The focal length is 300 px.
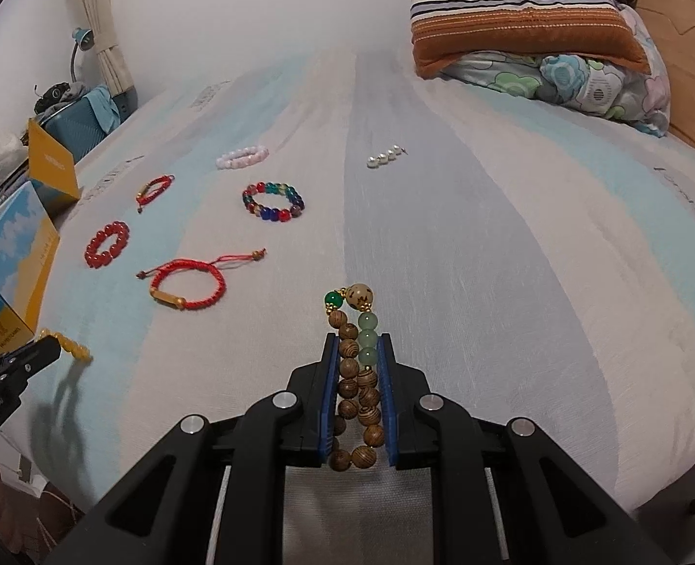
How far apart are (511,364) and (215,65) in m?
1.408

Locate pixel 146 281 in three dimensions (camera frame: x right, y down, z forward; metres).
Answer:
(-0.177, 0.001, 0.221)

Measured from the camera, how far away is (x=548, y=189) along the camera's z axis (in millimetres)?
247

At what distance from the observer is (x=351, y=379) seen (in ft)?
0.346

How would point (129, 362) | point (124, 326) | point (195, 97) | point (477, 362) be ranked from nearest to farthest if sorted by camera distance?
1. point (477, 362)
2. point (129, 362)
3. point (124, 326)
4. point (195, 97)

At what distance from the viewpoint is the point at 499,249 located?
0.200 meters

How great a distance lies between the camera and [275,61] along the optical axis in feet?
3.122

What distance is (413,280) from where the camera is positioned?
7.50 inches

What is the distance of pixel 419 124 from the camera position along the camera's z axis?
393 mm

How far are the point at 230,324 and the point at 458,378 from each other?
14.1 cm

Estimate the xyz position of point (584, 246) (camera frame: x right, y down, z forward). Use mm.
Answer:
(195, -27, 189)

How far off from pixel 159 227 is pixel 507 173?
0.379 metres

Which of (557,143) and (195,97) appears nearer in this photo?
(557,143)

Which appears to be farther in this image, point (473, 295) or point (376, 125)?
point (376, 125)

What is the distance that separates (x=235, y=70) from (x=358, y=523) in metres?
1.399

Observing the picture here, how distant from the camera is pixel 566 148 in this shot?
31.8cm

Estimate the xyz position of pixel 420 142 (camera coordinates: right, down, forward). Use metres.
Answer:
(0.091, -0.174, 0.337)

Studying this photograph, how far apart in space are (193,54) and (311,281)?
1.348 meters

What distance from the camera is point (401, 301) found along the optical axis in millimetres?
181

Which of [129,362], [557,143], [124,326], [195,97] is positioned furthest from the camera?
[195,97]

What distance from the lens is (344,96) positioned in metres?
0.585

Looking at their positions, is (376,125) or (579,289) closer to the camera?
(579,289)

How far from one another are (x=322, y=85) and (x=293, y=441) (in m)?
0.835
